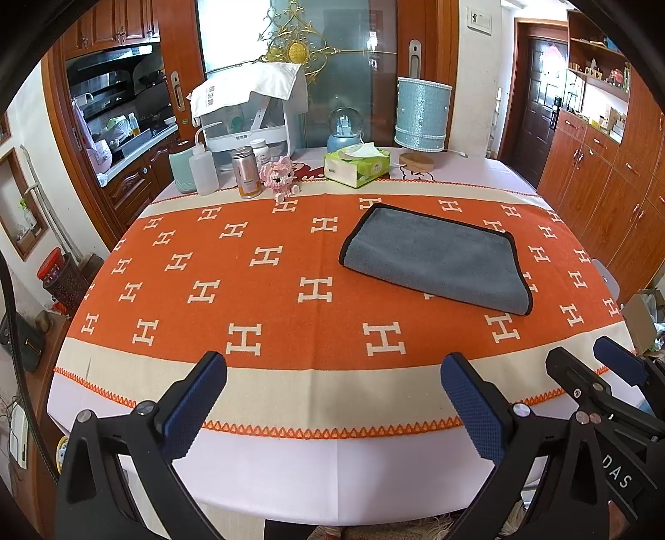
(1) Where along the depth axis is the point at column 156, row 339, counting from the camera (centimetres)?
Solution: approx. 30.2 centimetres
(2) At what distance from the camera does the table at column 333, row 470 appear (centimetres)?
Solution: approx. 20.1 centimetres
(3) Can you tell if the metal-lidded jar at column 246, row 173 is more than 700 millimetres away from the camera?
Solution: no
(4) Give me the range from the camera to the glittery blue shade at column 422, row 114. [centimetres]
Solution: approx. 48.0 centimetres
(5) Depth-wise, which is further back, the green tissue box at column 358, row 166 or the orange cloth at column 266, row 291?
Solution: the green tissue box
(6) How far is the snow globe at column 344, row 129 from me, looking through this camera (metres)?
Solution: approx. 0.595 metres
